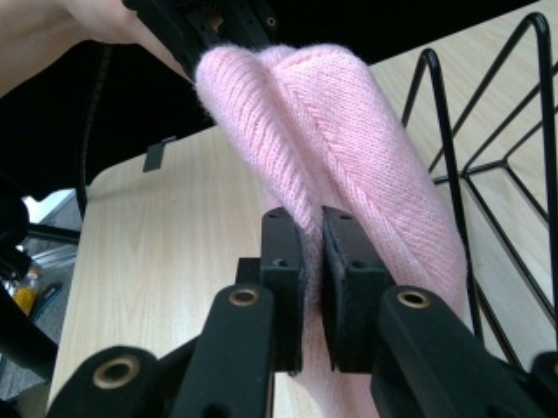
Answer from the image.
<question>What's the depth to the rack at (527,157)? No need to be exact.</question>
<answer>30 cm.</answer>
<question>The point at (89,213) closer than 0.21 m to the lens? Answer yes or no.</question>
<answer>No.</answer>
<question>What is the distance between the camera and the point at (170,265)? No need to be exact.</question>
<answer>34 cm.</answer>
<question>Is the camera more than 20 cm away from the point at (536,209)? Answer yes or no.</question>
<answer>Yes.</answer>
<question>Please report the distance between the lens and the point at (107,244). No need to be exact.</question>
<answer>37 cm.</answer>
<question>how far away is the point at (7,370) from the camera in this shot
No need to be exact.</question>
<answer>114 cm.</answer>
